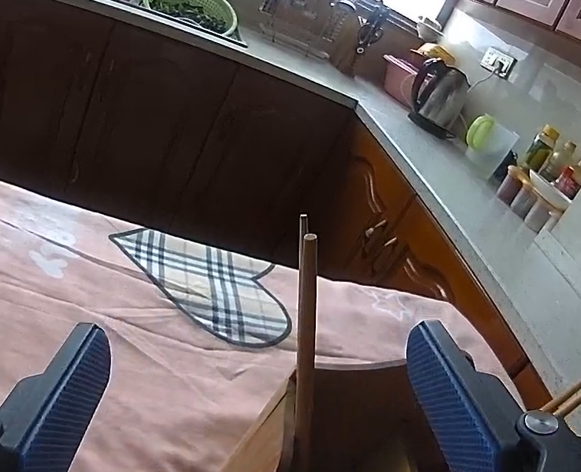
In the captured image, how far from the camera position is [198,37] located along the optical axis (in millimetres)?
1209

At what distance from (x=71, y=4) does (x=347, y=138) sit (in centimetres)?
87.8

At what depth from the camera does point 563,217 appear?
40.62 inches

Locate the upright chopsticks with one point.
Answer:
(307,353)

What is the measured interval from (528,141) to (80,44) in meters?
1.441

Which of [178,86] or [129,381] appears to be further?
[178,86]

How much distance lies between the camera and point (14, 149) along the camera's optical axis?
1280 millimetres

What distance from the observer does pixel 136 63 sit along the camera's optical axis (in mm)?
1215

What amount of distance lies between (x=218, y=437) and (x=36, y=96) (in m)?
1.225

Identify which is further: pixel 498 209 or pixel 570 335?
pixel 498 209

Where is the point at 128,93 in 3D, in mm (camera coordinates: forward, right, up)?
(1261, -456, 399)

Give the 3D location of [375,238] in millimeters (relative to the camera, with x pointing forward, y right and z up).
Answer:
(1144, 203, -8)

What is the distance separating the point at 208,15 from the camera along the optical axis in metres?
1.419

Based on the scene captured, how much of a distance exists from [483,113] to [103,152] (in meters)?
1.384

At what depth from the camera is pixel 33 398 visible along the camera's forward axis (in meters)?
0.081

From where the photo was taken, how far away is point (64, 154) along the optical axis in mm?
1325

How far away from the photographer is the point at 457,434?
9.0 centimetres
